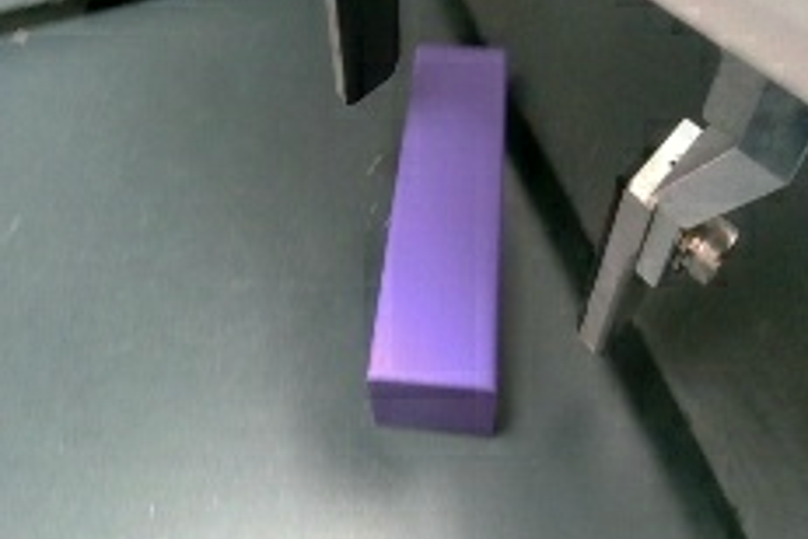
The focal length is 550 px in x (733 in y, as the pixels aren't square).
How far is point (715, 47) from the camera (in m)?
0.148
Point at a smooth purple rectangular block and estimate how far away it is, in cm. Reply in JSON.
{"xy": [435, 358], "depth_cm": 13.6}
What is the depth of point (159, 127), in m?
0.204
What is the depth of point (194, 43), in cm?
22.7
